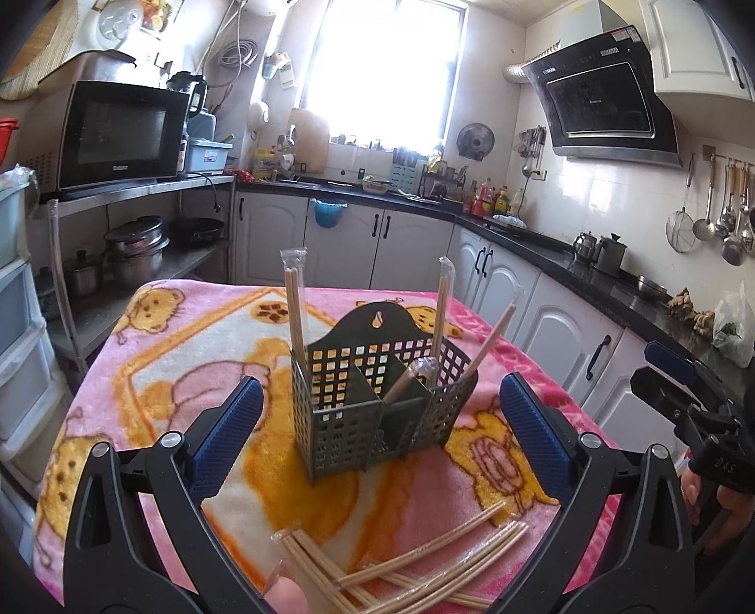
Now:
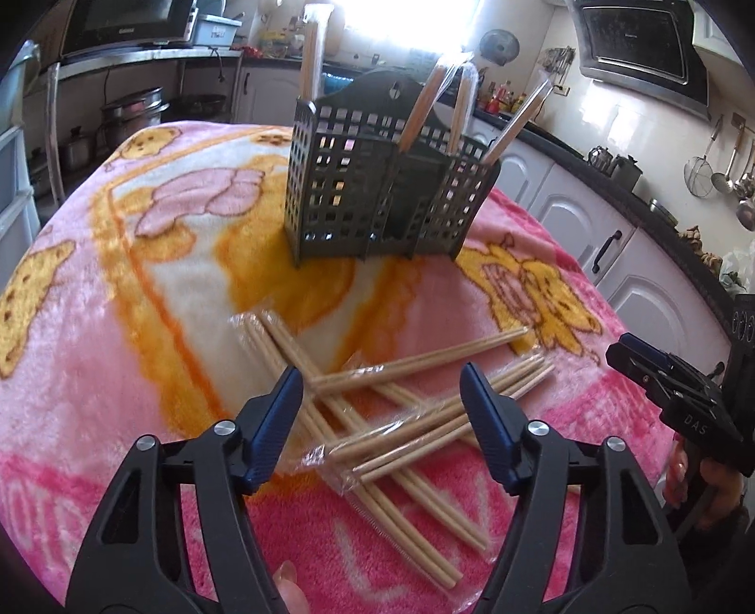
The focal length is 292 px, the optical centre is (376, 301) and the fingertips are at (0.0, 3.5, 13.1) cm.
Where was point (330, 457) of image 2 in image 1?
out of view
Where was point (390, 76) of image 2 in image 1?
[371, 308]
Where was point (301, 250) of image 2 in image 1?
[314, 474]
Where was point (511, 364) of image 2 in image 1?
[490, 537]
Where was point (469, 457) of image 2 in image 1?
[452, 609]
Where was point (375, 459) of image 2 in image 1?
out of view
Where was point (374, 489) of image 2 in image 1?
out of view
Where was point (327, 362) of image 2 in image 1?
[346, 563]
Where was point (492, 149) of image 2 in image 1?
[471, 363]
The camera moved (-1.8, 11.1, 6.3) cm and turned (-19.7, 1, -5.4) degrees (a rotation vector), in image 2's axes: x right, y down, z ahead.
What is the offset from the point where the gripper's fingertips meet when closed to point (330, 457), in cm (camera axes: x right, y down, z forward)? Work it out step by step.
In image 1: out of view, so can't triangulate
Estimated depth ≈ 12.0 cm
Right of the camera ≈ -2.2 cm
Down from the camera ≈ 7.3 cm
From the fingertips = (right, down, depth) - fingertips = (-2.2, 7.3, 12.0) - (0.0, 3.5, 13.1) = (-2.2, 3.8, -1.1) cm
Between the fingers? no
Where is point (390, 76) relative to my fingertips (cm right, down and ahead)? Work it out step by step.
In image 1: (371, 308)
Lens distortion: too large to triangulate
Estimated depth ≈ 20.1 cm
Right of the camera ≈ 1.2 cm
Down from the camera ≈ -19.9 cm
From the fingertips = (right, down, depth) - fingertips = (1.2, -19.9, 20.1) - (0.0, 3.5, 13.1) = (1.2, -23.4, 7.0) cm
Between the fingers? no
